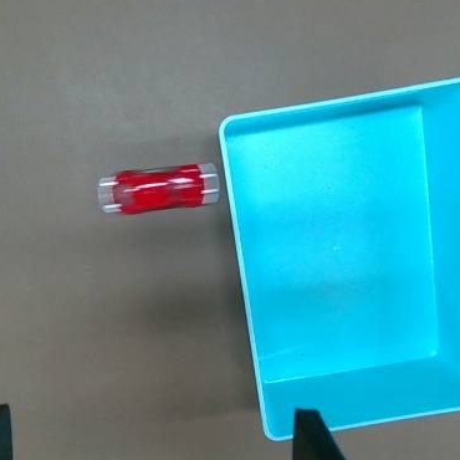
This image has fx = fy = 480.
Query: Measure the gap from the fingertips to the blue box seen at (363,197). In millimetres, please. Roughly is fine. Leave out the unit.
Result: 441
